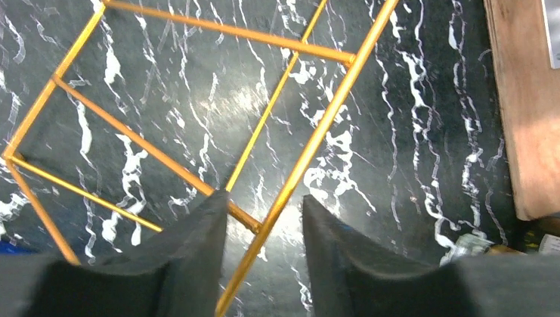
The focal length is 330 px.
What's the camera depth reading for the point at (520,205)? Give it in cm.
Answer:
39.8 cm
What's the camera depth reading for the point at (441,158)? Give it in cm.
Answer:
38.4 cm
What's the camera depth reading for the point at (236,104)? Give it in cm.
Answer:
33.9 cm
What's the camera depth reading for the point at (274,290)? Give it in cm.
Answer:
35.8 cm
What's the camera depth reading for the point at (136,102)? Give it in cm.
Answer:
32.0 cm
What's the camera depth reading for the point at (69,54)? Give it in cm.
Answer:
30.6 cm
